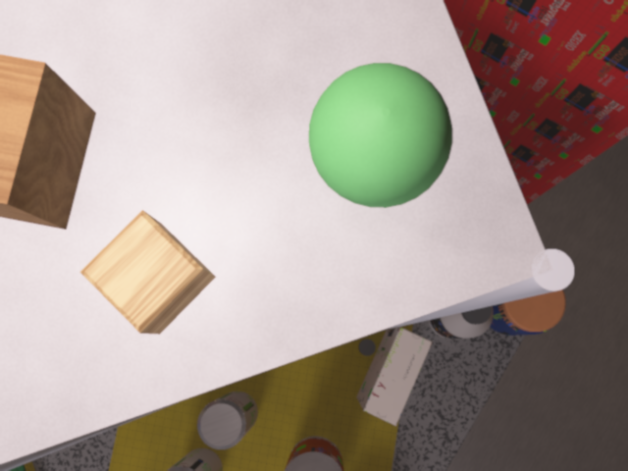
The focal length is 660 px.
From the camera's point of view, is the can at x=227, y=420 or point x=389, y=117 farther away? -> I'd go with the can at x=227, y=420.
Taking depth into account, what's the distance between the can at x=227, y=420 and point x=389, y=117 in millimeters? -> roughly 601 millimeters
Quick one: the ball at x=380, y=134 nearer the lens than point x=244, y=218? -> yes
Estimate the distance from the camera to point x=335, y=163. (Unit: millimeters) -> Looks like 185 millimeters.
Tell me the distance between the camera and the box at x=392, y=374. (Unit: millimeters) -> The camera is 686 millimeters from the box at x=392, y=374.
